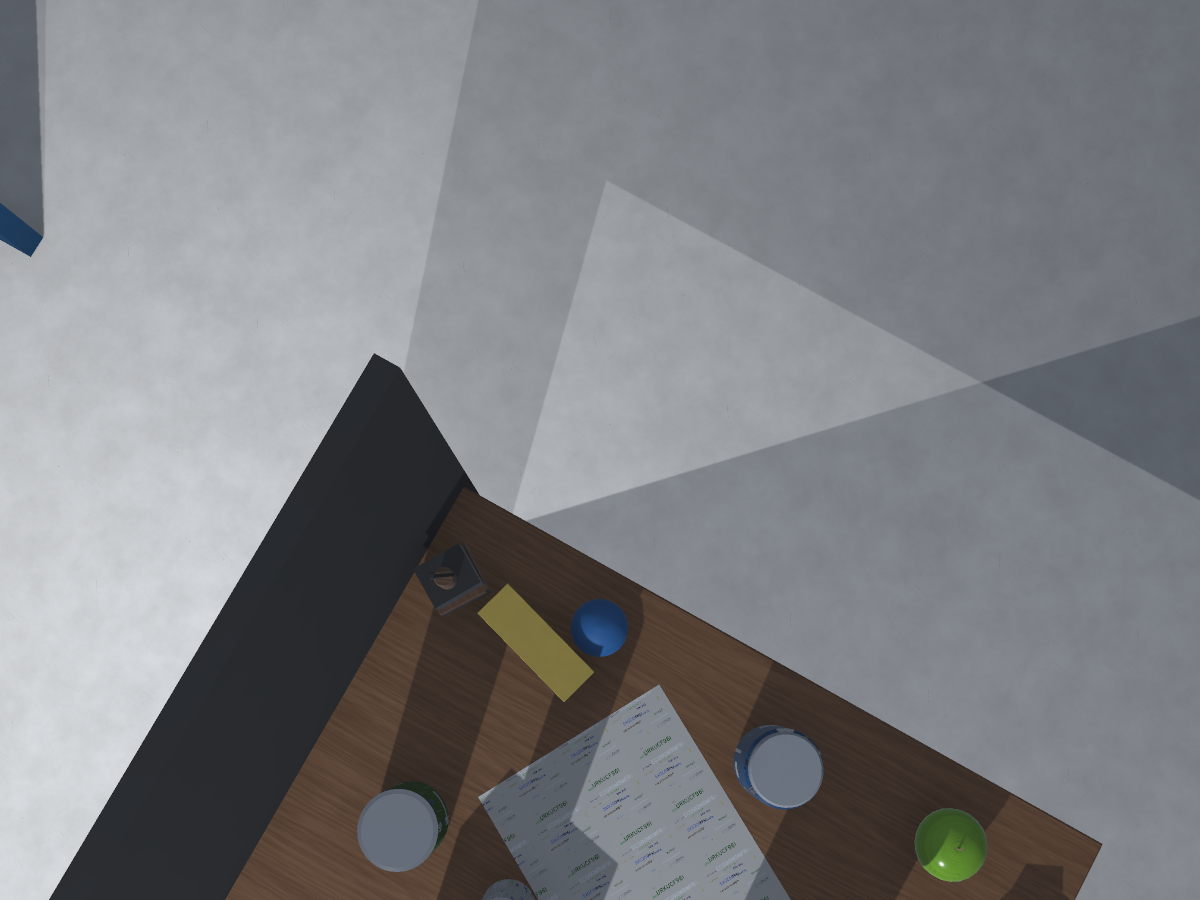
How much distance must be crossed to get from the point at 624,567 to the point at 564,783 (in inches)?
27.85

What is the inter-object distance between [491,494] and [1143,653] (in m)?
0.961

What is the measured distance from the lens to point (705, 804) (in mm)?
1492

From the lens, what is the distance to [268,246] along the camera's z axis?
7.380 feet

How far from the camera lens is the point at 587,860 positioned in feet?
4.869

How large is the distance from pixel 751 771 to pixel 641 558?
82.9 cm

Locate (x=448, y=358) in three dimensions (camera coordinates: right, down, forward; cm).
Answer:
(-22.3, -13.4, 222.5)

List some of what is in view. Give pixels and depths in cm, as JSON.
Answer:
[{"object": "can", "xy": [402, 826], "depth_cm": 138.1}, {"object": "block", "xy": [462, 573], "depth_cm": 143.9}]

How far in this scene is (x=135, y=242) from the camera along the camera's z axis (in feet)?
7.381

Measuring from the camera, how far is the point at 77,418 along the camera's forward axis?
2.210 meters

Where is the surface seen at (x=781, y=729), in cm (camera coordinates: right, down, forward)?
(16.7, 25.7, 139.2)

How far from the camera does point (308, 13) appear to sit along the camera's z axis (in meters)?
2.304

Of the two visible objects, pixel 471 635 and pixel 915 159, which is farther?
pixel 915 159

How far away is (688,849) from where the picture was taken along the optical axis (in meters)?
1.486

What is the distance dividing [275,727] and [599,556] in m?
0.974

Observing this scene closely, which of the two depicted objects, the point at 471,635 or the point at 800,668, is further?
the point at 800,668

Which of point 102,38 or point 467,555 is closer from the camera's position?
point 467,555

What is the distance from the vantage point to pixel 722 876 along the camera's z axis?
148.2 cm
